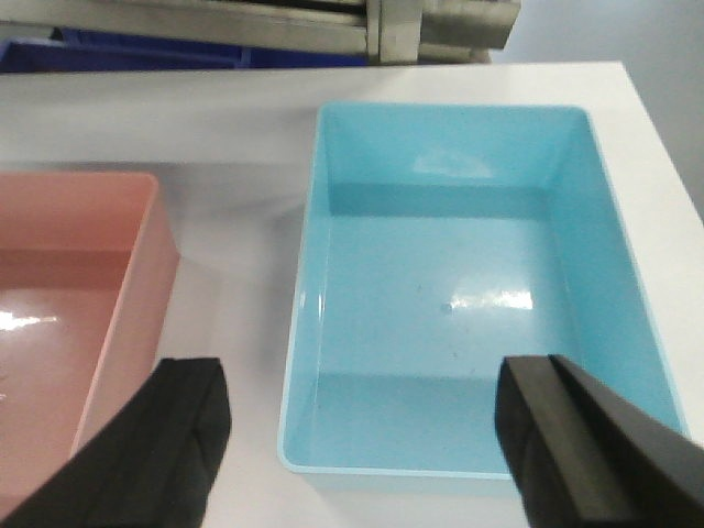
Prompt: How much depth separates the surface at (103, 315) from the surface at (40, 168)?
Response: 10.3 centimetres behind.

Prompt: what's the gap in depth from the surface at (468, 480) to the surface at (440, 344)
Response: 14.7 centimetres farther.

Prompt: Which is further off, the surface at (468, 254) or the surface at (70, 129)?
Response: The surface at (70, 129) is the more distant one.

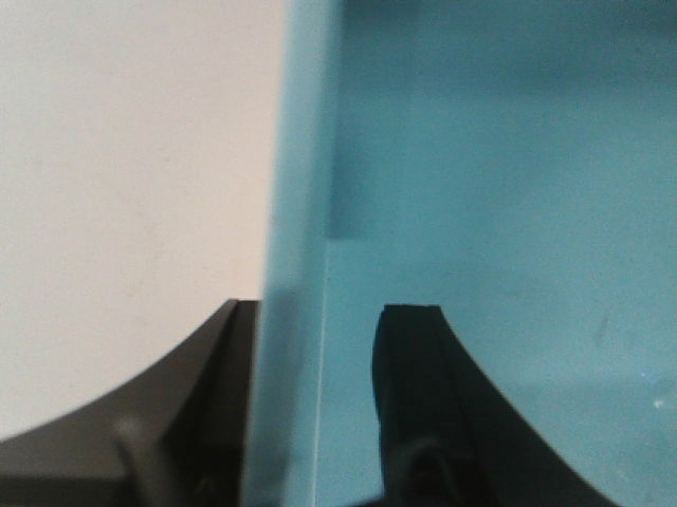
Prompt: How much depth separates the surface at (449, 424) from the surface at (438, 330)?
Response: 2.7 centimetres behind.

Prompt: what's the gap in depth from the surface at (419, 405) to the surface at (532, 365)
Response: 10.5 centimetres farther.

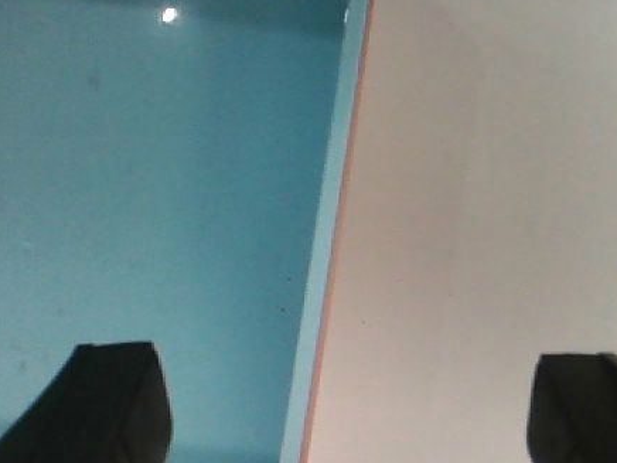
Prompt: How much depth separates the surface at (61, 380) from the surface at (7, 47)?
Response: 19.5 centimetres behind.

